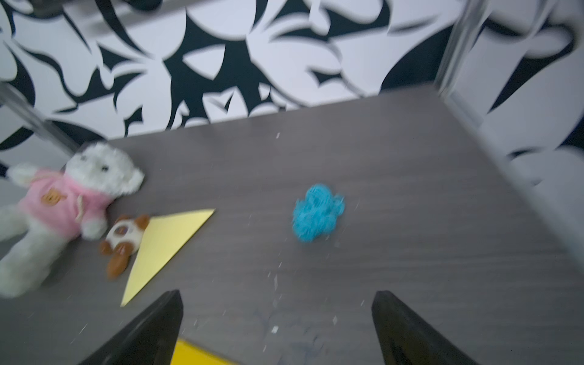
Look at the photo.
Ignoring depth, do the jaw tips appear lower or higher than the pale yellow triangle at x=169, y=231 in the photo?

lower

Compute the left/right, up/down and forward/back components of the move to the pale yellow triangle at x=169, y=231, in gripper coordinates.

21.6 centimetres to the left, 16.0 centimetres down and 24.6 centimetres forward

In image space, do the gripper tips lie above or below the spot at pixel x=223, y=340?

above

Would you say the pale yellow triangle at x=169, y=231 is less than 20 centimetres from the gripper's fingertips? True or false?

false

